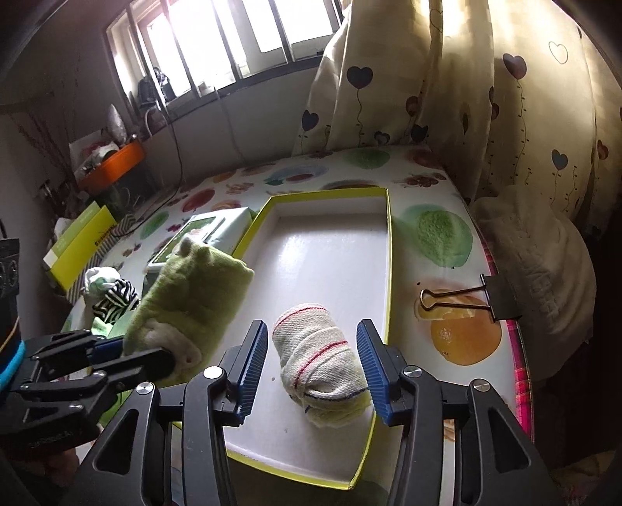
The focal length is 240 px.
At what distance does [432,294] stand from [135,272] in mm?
449

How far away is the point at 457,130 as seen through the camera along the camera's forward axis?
38.8 cm

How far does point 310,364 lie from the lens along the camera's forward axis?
121mm

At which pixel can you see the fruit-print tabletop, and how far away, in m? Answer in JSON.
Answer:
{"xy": [446, 234], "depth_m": 0.231}

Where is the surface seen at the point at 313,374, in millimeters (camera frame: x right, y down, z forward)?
(1, 57, 116)

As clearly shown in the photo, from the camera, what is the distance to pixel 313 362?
12.1 centimetres

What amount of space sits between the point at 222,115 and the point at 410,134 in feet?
1.527

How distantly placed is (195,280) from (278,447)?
12.7 centimetres

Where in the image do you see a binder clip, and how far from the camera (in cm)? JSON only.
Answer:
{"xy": [482, 301], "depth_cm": 16.6}

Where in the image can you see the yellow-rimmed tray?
(385,241)

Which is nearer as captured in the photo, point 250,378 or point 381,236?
point 250,378

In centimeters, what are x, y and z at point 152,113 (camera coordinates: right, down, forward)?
(-50.3, -48.1, 52.0)

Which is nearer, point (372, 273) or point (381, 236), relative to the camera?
point (372, 273)

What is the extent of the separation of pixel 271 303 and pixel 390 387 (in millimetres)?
165

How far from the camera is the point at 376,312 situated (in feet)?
0.620

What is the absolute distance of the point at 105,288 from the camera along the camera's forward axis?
254 mm

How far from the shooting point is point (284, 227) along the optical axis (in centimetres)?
30.4

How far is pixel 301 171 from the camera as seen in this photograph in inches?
17.07

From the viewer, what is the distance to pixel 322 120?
435 mm

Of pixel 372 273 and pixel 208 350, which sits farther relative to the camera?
pixel 372 273
